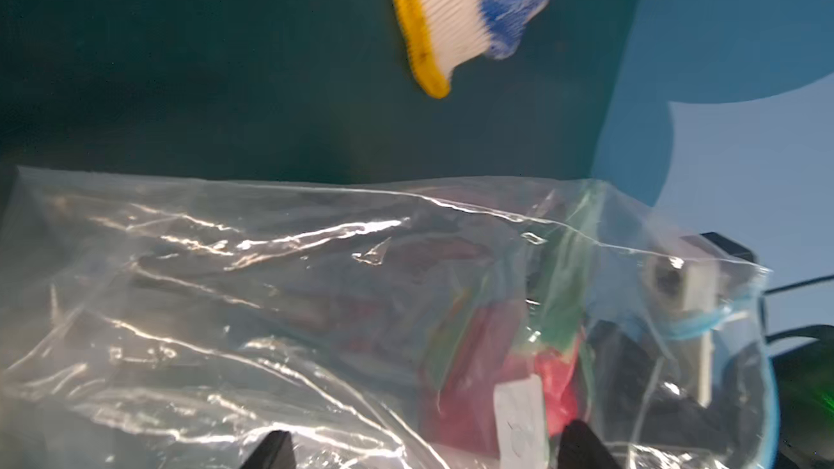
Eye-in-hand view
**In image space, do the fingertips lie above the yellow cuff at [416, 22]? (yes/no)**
No

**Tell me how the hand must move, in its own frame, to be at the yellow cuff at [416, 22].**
Left 0.005 m, up 0.059 m, forward 0.156 m

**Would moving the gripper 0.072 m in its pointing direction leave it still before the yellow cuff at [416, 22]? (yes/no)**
Yes

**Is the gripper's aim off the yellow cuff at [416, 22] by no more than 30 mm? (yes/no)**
No

